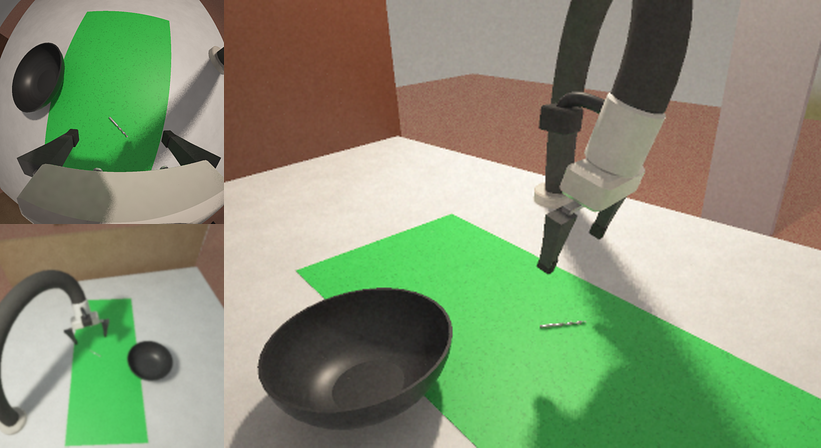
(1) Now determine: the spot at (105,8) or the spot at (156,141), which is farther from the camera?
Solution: the spot at (105,8)
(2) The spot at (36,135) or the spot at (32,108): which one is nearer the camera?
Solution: the spot at (32,108)
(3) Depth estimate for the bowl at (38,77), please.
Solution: 25 cm
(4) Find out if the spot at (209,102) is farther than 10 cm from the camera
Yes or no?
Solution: yes
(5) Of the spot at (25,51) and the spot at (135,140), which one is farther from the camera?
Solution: the spot at (25,51)
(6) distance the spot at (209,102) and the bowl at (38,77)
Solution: 47 cm
